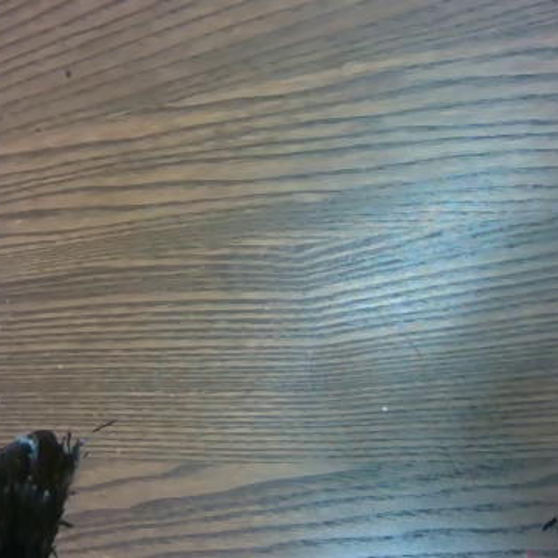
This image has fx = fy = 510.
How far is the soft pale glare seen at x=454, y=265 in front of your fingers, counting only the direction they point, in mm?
108 millimeters
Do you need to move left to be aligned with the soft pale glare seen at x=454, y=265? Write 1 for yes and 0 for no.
0
